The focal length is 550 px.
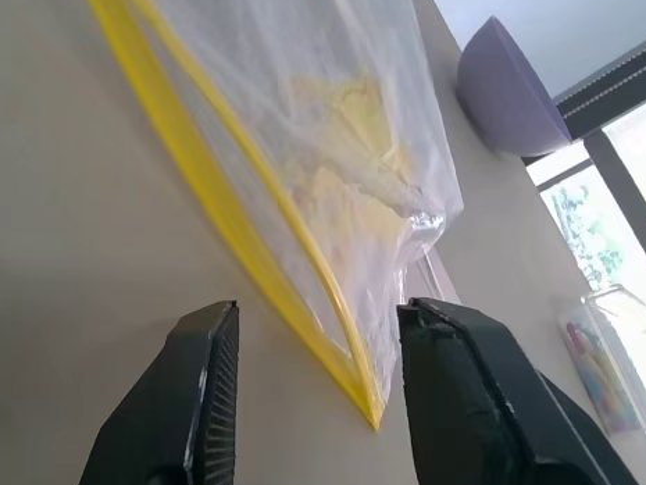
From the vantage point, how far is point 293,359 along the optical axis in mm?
134

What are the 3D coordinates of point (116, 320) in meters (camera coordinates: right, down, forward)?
(-0.039, 0.015, 0.099)

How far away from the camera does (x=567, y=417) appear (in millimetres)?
65

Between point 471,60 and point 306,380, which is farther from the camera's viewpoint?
point 471,60

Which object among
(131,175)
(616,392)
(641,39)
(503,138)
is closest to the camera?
(131,175)

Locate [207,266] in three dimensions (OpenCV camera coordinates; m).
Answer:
(-0.027, 0.006, 0.124)

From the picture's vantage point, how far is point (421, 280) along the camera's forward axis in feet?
0.643

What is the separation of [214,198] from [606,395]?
13.78 inches

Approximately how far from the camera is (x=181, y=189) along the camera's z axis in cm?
12.7

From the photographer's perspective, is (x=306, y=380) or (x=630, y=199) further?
(x=630, y=199)

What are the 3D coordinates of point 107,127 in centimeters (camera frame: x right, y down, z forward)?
(-4.9, -2.6, 12.2)

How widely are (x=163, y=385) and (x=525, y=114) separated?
45.2 cm

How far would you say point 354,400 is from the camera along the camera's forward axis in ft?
0.468

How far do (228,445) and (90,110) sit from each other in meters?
0.083

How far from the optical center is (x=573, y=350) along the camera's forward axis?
1.313ft

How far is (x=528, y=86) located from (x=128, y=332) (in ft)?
1.402

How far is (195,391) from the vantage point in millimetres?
65

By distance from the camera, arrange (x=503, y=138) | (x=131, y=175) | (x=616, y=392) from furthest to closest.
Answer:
(x=503, y=138), (x=616, y=392), (x=131, y=175)

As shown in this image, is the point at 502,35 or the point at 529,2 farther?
the point at 529,2

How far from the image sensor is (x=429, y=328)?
0.084 m

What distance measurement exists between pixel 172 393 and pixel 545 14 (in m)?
0.862

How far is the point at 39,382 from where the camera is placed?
0.082m

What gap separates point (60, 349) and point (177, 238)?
0.042m
